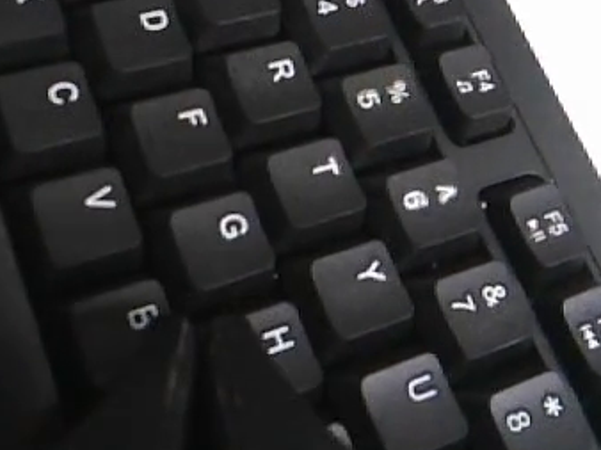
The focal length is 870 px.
1. aligned with the keyboard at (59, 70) within 0.03 m? Yes or no?
No.
2. How far forward, along the gripper's axis, is the keyboard from the tips of the jaws (m)? Digits only.
0.038
